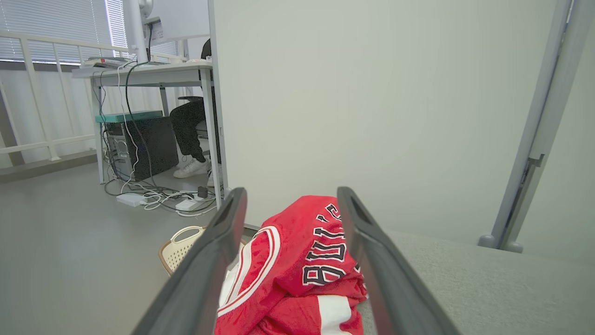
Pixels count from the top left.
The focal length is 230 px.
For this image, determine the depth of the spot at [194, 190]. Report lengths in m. ~1.512 m
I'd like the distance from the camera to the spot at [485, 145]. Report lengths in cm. ~59.7 cm
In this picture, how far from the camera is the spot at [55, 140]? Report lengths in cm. ~188.3 cm
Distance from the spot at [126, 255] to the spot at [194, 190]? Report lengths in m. ~0.673 m
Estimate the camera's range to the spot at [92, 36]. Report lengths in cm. ~205.0 cm
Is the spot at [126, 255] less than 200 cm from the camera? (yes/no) yes
